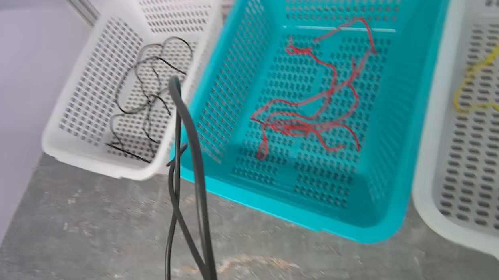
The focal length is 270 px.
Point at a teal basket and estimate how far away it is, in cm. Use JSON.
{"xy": [282, 205], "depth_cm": 28.1}
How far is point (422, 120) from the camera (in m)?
0.257
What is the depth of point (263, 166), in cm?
41.3
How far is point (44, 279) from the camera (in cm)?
50.2
